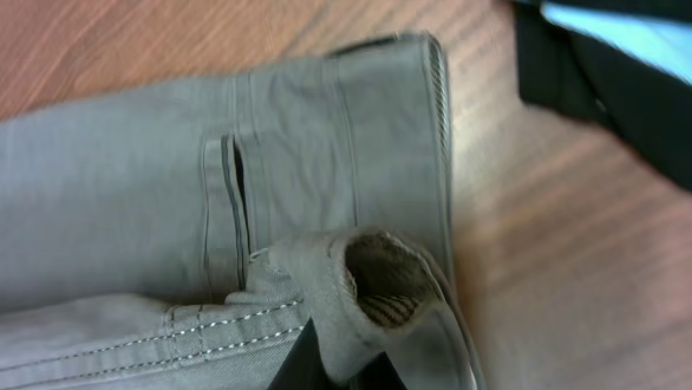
Query: What is the depth value of the point at <168, 67>?
1) 22.7 inches
2) 8.4 inches
3) 13.8 inches
Result: 2
Query: Depth estimate for the point at <574, 247>, please.
1) 11.9 inches
2) 47.7 inches
3) 6.0 inches
4) 23.9 inches
Result: 3
Query: How far off is the point at <515, 220> from whoever took this picture?
1) 6.2 inches
2) 11.9 inches
3) 3.3 inches
Result: 1
Query: The point at <306, 375> or the point at <285, 147>: which one is farther away from the camera?
1) the point at <306, 375>
2) the point at <285, 147>
Result: 2
Query: Is the point at <168, 95> more distant from the camera than 4 inches?
1) Yes
2) No
Result: 1
